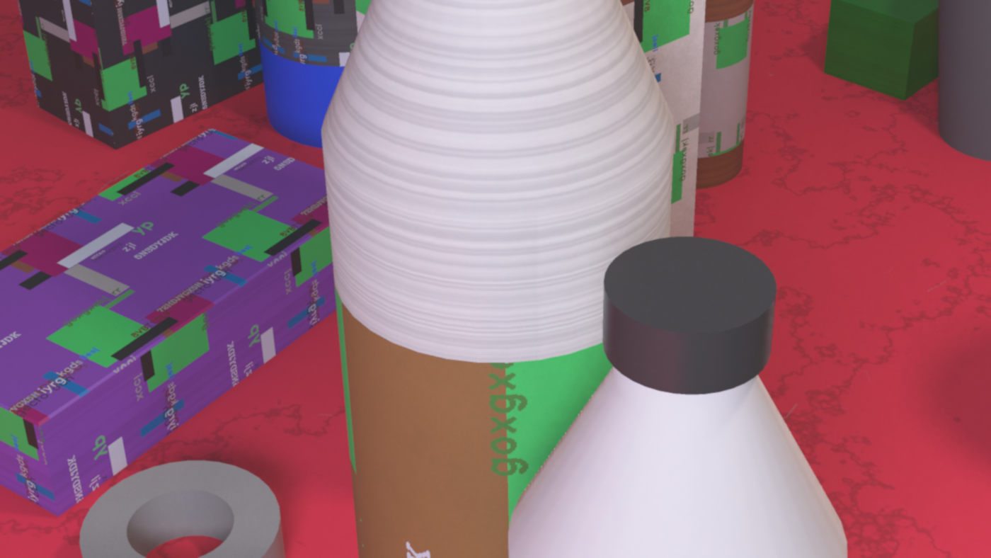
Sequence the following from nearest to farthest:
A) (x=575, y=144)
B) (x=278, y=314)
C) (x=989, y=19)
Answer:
(x=575, y=144) < (x=278, y=314) < (x=989, y=19)

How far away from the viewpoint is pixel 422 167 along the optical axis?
338 mm

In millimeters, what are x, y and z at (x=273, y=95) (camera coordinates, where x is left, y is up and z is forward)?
(96, 79, 739)

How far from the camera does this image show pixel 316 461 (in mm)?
564

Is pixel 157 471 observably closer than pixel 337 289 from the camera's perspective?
No

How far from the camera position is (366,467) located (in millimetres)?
396

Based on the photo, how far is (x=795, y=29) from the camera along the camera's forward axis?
2.697 feet

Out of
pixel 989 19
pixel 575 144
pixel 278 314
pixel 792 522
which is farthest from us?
pixel 989 19

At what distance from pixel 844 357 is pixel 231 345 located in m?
0.21

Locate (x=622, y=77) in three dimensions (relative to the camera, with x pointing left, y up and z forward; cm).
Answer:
(-2.6, 4.1, 34.5)

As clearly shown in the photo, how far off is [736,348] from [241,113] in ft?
1.66

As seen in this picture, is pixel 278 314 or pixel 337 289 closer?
pixel 337 289

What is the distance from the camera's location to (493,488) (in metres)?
0.38

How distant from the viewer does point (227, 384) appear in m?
0.59

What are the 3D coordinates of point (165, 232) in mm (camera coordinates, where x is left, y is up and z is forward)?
(118, 17, 611)

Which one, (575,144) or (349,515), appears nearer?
(575,144)

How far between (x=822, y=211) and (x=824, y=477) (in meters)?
0.16

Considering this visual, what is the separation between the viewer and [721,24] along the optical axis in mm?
661

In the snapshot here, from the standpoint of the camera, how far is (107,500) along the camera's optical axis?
521mm

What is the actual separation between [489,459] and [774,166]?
14.70 inches

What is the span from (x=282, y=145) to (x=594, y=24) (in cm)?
41.6

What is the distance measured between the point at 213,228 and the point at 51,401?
106 millimetres

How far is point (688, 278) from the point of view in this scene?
29.8 cm
